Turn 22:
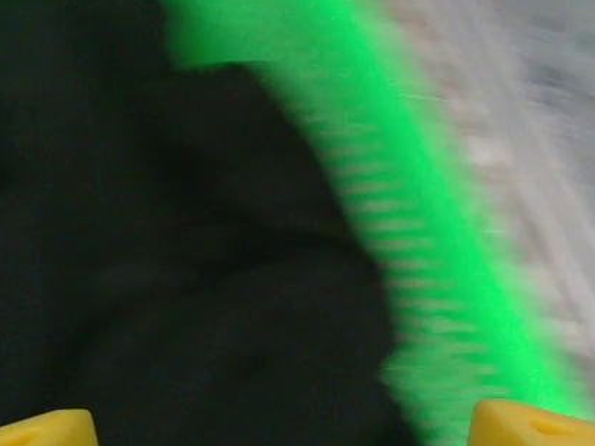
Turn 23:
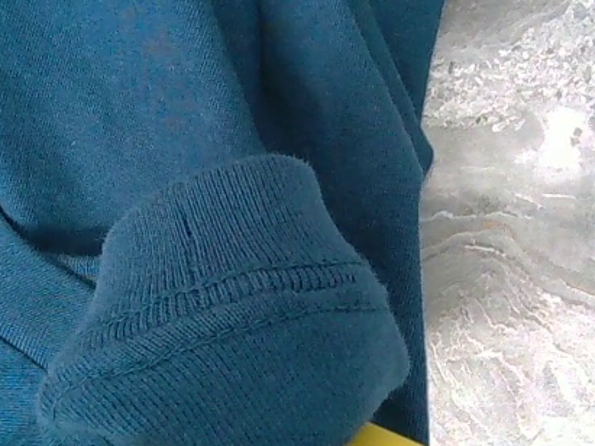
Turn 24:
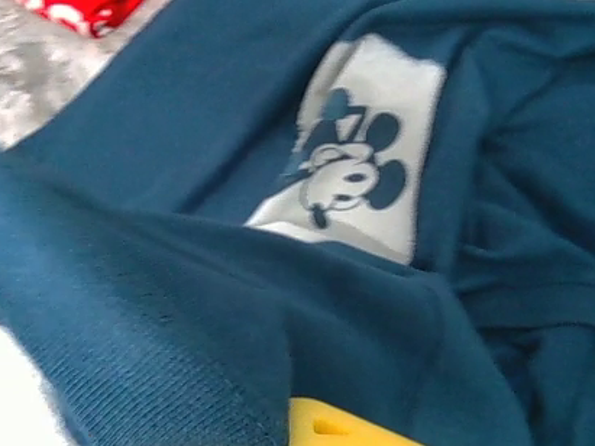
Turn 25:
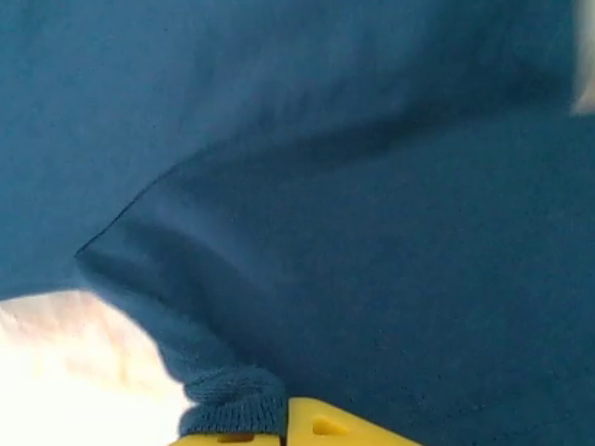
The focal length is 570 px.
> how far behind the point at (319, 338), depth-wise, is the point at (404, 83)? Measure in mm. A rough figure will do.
Approx. 55mm.
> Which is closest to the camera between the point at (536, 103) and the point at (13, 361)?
The point at (536, 103).
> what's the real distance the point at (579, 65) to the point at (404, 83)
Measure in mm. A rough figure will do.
Approx. 71mm.
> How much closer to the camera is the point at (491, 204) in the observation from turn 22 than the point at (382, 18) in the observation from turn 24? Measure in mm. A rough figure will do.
75mm.
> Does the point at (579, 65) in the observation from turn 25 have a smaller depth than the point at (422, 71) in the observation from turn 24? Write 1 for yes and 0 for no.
1
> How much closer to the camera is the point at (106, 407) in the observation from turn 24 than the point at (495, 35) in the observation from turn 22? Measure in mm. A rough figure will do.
285mm.
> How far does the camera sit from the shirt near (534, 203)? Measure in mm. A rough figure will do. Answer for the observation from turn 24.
Approx. 303mm.
